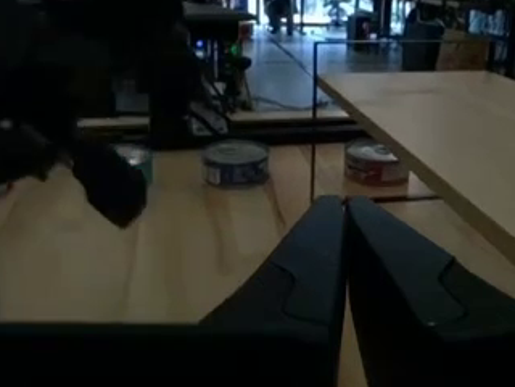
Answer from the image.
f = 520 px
The blue-labelled tin located at <234, 157> — how wide is it in reality? -> 7.6 cm.
